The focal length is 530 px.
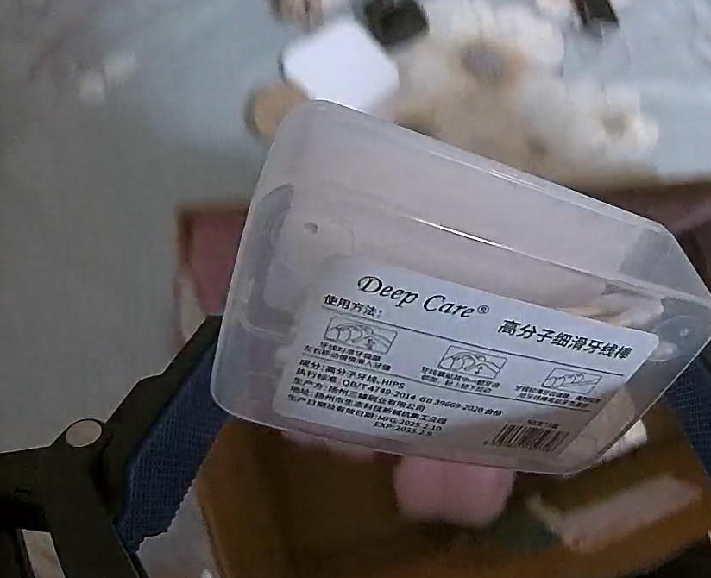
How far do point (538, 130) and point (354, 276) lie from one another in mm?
298

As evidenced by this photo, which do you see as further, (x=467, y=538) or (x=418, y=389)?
(x=467, y=538)

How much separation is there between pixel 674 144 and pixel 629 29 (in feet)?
0.35

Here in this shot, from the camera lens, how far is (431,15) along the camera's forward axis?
337 mm

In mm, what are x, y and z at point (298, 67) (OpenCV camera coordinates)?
(-39, -138, 314)

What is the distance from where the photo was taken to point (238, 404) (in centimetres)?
9.7

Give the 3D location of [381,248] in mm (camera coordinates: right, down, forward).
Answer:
(4, -6, 75)

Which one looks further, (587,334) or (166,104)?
(166,104)

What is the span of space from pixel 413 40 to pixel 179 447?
31.5cm

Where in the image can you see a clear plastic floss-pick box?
[455,280]

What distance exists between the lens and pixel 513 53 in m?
0.34

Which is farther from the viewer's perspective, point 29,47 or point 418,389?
point 29,47

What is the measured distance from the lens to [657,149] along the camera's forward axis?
33.5cm

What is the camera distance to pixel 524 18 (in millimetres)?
346

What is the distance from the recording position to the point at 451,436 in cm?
9.8

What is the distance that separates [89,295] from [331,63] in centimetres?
20.8

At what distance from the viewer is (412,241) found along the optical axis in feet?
0.24

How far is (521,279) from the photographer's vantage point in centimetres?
7.6
